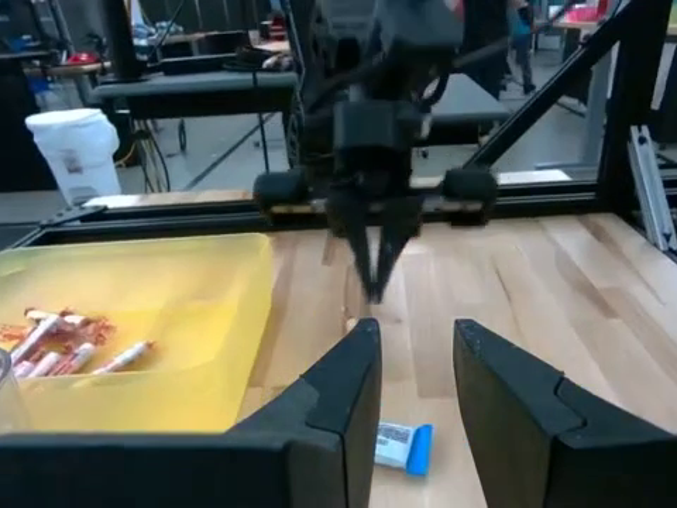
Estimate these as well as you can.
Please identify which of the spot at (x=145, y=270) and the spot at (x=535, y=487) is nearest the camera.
The spot at (x=535, y=487).
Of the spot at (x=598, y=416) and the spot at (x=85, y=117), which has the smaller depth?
The spot at (x=598, y=416).
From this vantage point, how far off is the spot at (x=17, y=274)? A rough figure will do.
About 45cm.
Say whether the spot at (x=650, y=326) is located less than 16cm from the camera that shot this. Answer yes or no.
No.
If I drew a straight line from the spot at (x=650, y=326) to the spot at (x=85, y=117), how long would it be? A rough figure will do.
About 363cm.
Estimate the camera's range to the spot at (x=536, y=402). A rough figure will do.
About 6cm.
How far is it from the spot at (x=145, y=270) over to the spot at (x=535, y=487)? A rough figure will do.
About 46cm.
